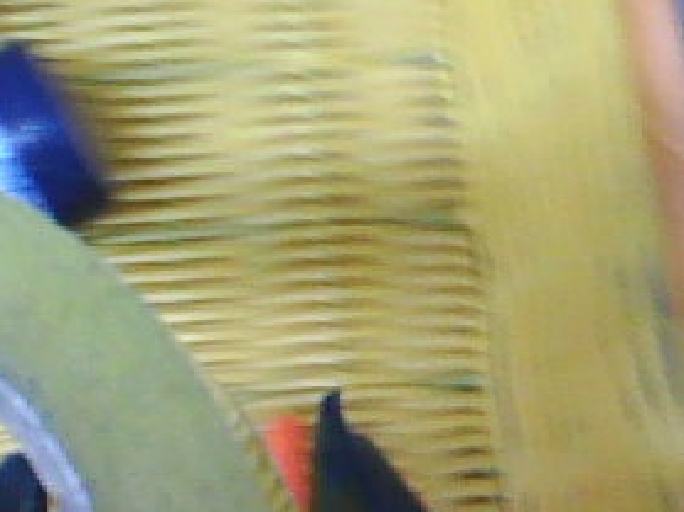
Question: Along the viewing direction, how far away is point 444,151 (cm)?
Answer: Close to 31.2 cm.

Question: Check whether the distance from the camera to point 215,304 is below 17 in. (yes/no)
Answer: yes

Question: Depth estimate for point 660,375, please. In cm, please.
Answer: Estimated at 25.1 cm.

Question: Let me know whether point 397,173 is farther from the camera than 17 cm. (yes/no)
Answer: yes

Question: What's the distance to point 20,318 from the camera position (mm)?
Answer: The camera is 115 mm from point 20,318.

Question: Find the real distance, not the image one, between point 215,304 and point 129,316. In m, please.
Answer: Around 0.185 m.

